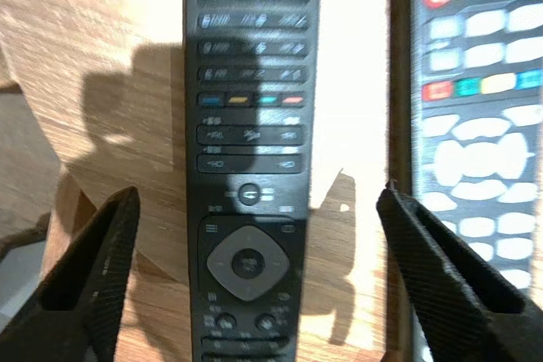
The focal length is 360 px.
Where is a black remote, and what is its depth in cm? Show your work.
Position in the image: (248, 224)
Endpoints: (186, 202), (309, 202)
Apparent span = 309 - 186 = 123 px
True span: about 4.5 cm
Depth = focal length * true span / apparent span = 360 * 4.5 / 123 = 13.2 cm
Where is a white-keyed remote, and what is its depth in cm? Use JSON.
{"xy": [476, 140], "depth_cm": 14.1}
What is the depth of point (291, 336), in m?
0.145
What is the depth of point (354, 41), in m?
0.146
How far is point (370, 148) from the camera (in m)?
0.160
